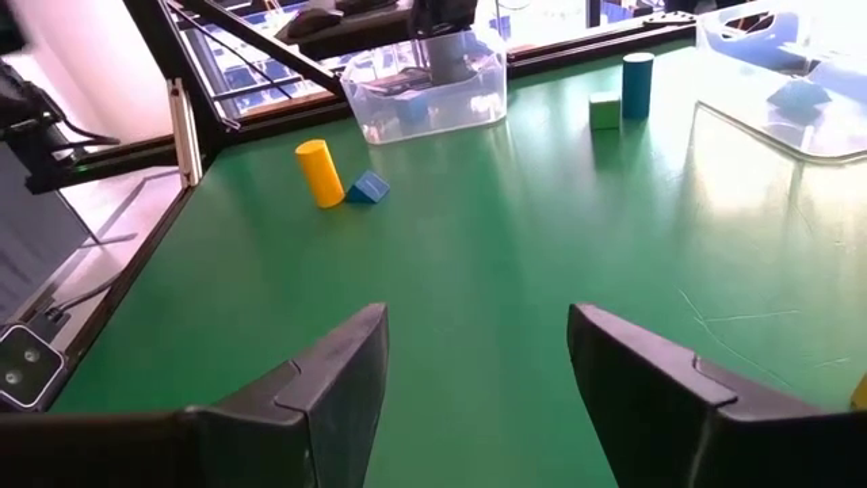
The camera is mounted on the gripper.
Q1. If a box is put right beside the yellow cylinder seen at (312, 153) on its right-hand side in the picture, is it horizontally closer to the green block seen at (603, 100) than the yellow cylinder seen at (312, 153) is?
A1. Yes.

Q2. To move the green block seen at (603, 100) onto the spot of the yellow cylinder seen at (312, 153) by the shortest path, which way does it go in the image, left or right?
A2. Left.

